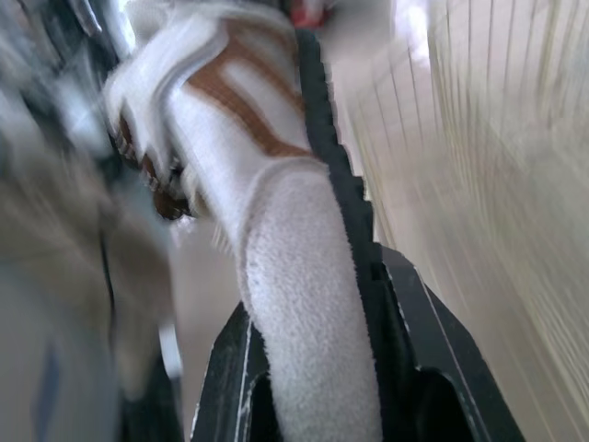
Depth comparison between the surface at (179, 315) and the shoe at pixel (268, 185): which is farther?
Answer: The surface at (179, 315)
Depth comparison between the surface at (273, 52) and the surface at (247, 340): which is farther?
Answer: The surface at (273, 52)
Which lies at the greater depth: the surface at (271, 164) or the surface at (551, 315)?
Answer: The surface at (551, 315)
